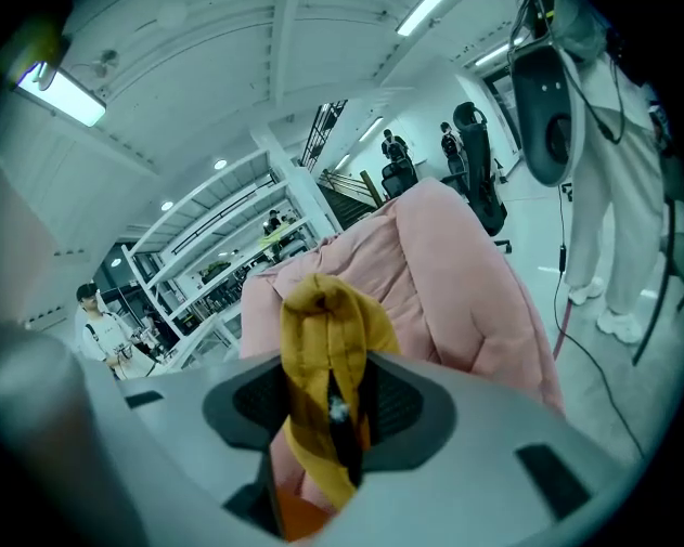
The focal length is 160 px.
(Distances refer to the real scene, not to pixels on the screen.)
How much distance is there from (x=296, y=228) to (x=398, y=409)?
1596mm

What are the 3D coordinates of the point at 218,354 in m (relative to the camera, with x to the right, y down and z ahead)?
(-1.560, 1.045, 1.646)

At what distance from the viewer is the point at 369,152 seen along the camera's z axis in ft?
11.75

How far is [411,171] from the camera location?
6.393 feet

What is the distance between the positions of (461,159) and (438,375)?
303.0 centimetres

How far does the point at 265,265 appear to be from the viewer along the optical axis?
1544 millimetres

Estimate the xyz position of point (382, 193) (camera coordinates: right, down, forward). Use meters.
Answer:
(1.006, -1.988, 3.775)

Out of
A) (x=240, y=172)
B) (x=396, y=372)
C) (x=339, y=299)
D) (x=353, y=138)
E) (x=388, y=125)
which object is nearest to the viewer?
(x=396, y=372)

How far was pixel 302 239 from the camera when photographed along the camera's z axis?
1.80 meters

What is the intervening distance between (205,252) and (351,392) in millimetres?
2306

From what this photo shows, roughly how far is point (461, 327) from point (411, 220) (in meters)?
0.21

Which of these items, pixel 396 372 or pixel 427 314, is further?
pixel 427 314

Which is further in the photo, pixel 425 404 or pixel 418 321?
pixel 418 321

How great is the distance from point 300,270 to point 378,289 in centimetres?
19.9

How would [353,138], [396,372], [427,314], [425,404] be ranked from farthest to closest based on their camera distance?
[353,138], [427,314], [396,372], [425,404]

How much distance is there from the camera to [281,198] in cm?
176.7

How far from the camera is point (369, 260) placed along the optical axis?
0.34 meters

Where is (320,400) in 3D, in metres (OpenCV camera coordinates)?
(-0.012, 0.076, 0.084)

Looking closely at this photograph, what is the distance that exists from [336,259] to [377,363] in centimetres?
29.7

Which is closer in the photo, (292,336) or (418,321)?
(292,336)

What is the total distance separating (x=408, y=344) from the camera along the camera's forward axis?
328mm

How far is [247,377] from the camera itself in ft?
0.21

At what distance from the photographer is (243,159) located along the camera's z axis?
118.5cm
